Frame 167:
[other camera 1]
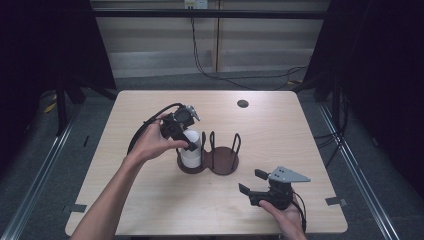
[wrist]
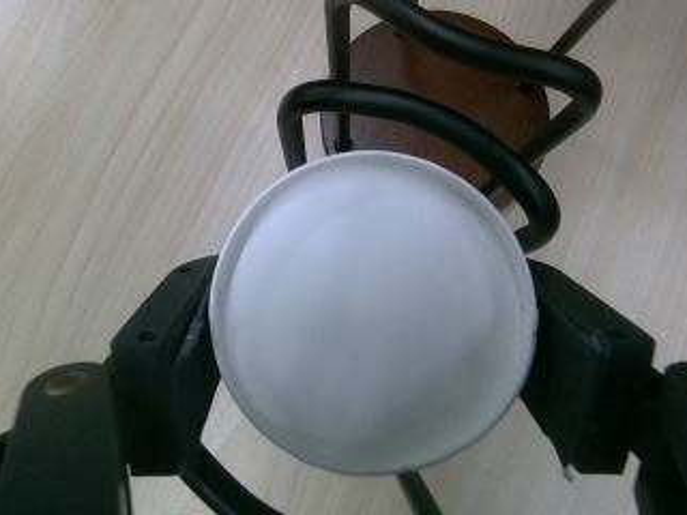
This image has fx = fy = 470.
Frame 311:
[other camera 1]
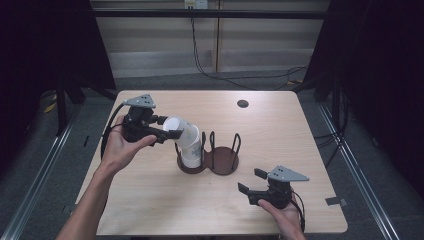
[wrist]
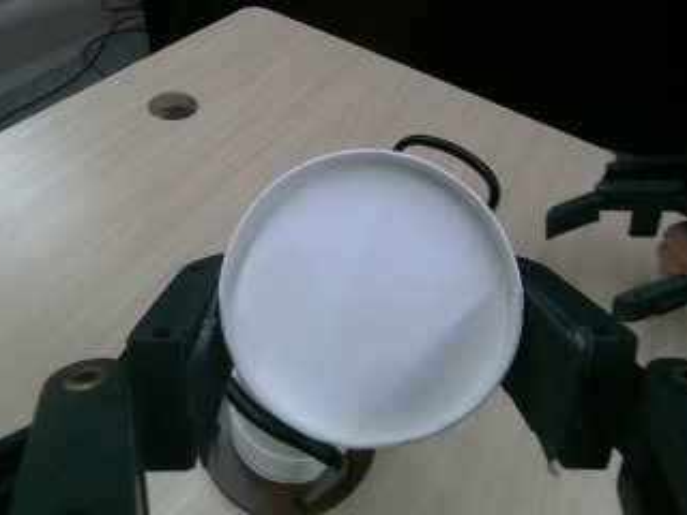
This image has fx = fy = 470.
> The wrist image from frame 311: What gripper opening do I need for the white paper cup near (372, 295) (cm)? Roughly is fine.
5
